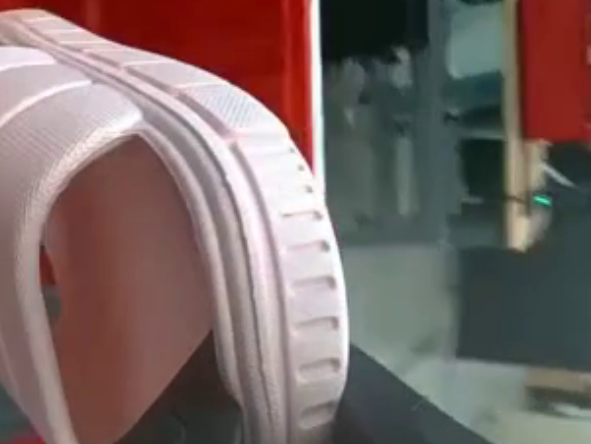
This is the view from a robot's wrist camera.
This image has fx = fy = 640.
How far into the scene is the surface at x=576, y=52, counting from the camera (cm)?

255.4 centimetres

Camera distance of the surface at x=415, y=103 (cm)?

361.7 centimetres

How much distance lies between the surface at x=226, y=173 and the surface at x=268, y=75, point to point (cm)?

27.2 centimetres

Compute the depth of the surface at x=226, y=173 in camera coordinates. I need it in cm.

8.4 centimetres

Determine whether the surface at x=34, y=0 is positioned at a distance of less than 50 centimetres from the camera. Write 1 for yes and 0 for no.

1

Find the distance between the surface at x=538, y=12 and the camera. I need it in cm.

256.3 centimetres

